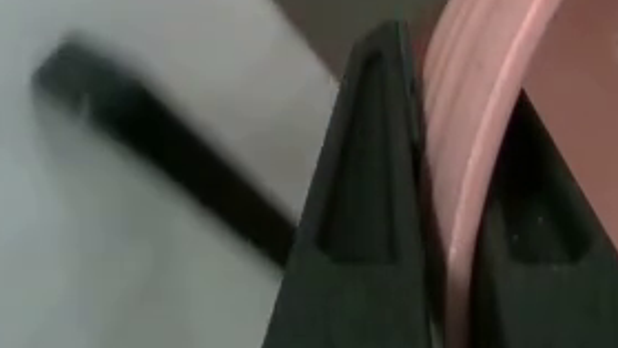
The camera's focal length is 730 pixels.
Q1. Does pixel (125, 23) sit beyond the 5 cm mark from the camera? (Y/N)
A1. Y.

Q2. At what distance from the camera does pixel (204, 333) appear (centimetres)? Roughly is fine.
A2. ~16 cm.

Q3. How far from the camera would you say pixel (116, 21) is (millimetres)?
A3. ~131 mm.

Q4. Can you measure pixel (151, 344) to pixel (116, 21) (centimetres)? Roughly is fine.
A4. ~7 cm.

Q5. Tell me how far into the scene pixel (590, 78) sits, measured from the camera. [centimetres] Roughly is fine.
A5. ~14 cm.

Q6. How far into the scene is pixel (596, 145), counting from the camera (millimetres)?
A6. ~150 mm.

